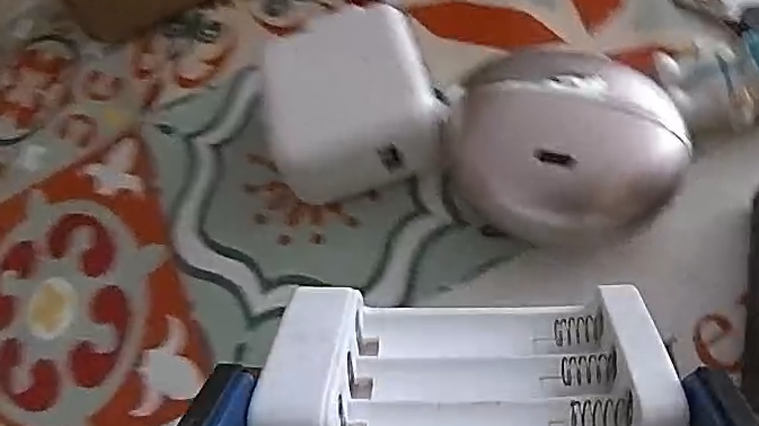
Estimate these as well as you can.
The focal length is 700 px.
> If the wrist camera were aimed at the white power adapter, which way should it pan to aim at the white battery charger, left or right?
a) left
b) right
b) right
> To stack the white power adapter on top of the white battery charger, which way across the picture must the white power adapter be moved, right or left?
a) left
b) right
b) right
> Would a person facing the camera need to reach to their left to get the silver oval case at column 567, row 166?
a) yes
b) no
a) yes
